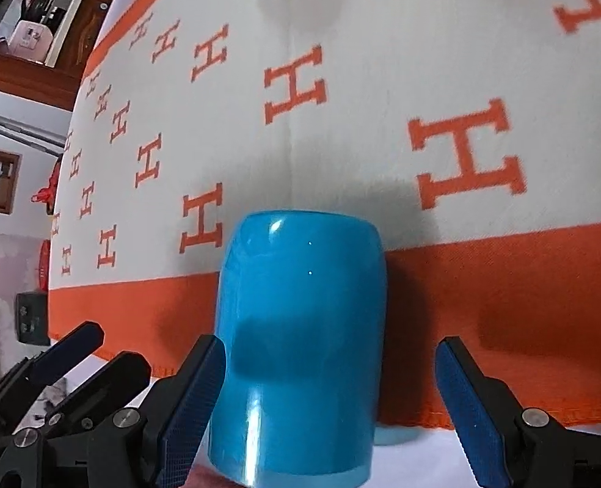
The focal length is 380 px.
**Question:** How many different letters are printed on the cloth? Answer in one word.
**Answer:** One

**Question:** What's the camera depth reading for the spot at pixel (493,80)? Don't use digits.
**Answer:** fourteen centimetres

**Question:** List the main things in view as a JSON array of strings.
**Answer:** ["blue cup", "white and orange patterned cloth", "black gripper"]

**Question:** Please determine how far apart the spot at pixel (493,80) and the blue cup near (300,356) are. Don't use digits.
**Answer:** fourteen centimetres

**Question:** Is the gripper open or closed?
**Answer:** Open

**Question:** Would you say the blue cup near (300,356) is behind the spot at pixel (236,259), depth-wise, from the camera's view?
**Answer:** no

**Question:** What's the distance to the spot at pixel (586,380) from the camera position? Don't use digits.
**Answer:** ten centimetres

